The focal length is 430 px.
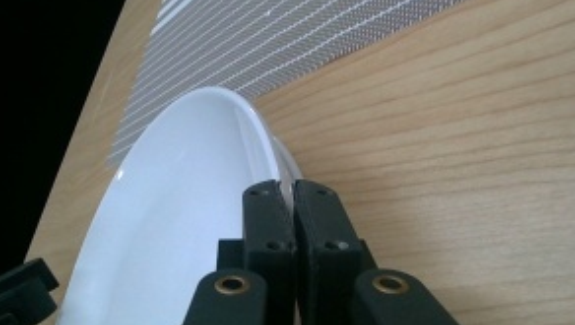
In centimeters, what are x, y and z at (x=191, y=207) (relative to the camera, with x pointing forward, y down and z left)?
(20.8, 2.2, 4.7)

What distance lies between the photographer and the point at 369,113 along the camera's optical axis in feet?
0.54

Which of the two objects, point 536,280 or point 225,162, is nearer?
point 536,280

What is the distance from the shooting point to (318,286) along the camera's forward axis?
0.07 metres

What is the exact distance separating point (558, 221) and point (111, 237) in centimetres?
22.0

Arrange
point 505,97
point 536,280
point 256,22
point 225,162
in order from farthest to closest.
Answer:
1. point 256,22
2. point 225,162
3. point 505,97
4. point 536,280

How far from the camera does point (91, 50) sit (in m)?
1.29

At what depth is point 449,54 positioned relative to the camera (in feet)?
0.49

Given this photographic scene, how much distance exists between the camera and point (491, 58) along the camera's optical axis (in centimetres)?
13.8

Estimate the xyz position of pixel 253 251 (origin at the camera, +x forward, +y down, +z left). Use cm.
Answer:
(7.5, 1.6, 0.6)

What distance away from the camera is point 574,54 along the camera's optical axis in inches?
4.73

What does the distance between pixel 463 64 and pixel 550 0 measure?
0.03 metres

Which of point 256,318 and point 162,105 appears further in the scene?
point 162,105

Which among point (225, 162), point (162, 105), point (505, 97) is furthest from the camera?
point (162, 105)

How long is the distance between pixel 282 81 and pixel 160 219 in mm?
97

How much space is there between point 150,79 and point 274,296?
0.34 metres

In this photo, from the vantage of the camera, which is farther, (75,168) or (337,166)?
(75,168)

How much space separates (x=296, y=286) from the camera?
3.34 inches

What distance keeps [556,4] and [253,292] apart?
0.399ft

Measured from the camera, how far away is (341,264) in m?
0.07

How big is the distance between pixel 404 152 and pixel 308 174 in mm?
44

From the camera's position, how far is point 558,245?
0.10 meters

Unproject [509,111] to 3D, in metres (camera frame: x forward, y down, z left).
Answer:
(0.126, -0.014, -0.062)
